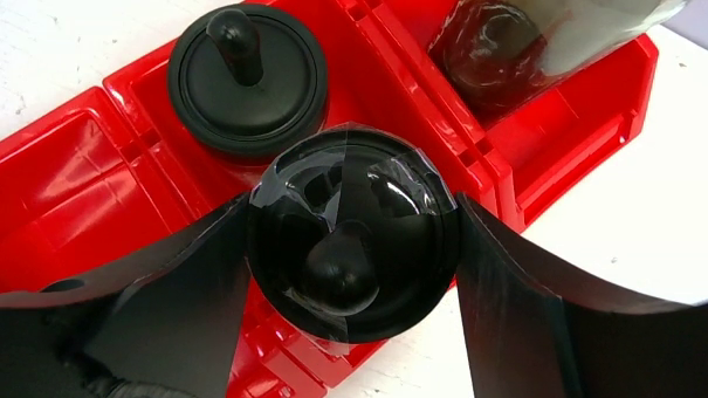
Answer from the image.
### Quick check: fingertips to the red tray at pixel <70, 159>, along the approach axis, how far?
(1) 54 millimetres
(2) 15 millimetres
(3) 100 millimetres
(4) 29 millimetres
(1) 54 millimetres

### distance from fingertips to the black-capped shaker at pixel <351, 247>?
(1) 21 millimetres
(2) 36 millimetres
(2) 36 millimetres

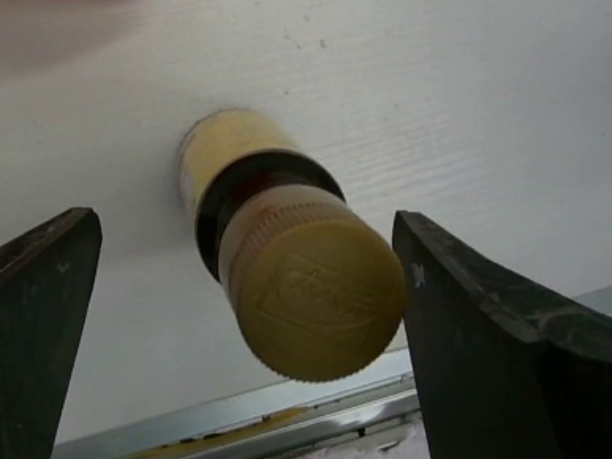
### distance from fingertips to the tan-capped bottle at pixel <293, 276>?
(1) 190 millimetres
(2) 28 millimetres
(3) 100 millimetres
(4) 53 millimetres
(4) 53 millimetres

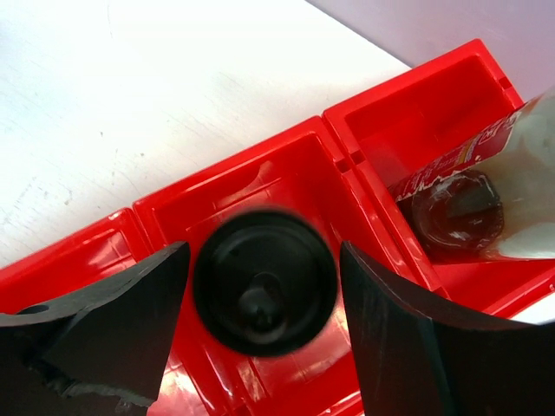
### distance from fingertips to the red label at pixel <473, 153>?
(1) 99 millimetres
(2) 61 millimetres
(1) 99 millimetres

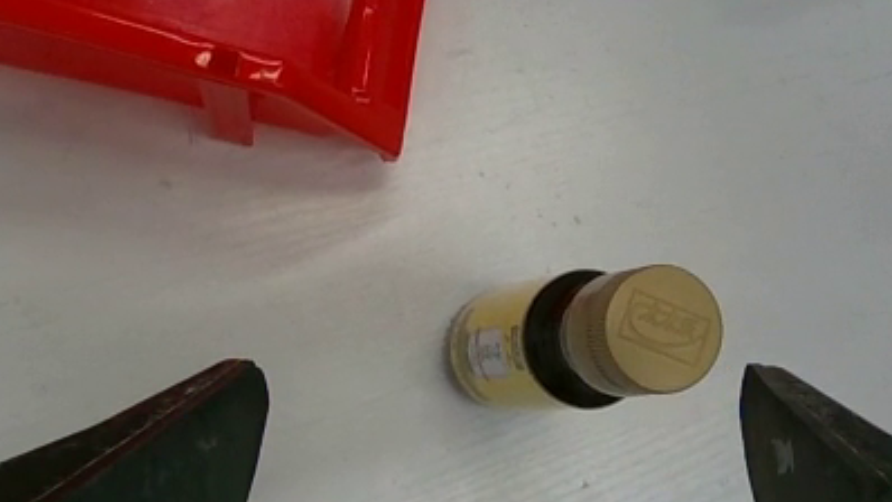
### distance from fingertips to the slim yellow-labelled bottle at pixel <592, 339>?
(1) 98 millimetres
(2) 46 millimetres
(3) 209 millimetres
(2) 46 millimetres

